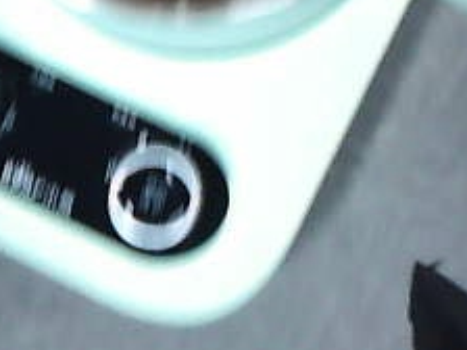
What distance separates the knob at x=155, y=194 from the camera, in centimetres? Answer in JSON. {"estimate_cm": 32.8}
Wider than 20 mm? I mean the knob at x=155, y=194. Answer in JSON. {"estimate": true}
